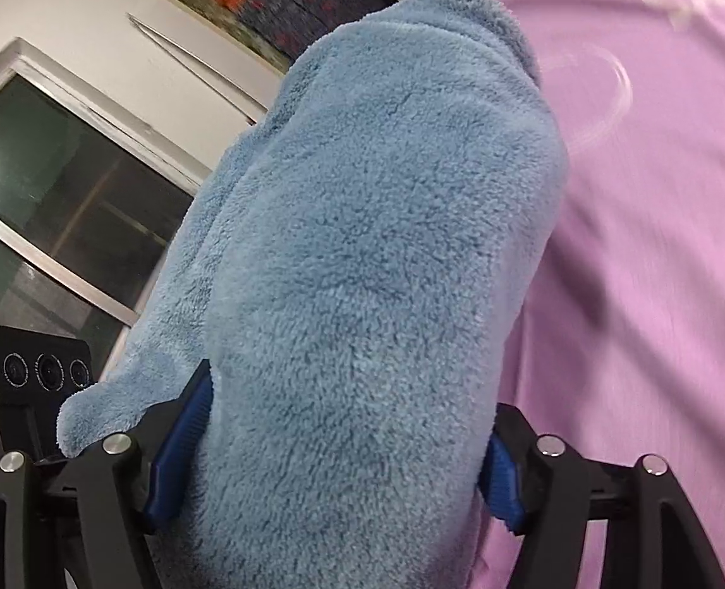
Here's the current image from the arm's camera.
Tell me how much more distant the surface at (x=143, y=7) is than the surface at (x=376, y=130). [mm] -> 949 mm.
Tell me how much more distant the surface at (x=176, y=102) is than the surface at (x=165, y=416). [mm] -> 1129 mm.
Tell me how much more distant the surface at (x=35, y=148) is than the surface at (x=309, y=420). [mm] -> 868 mm.
Guess how far the fleece near (x=370, y=267) is from the lens. [mm] -> 97 mm.
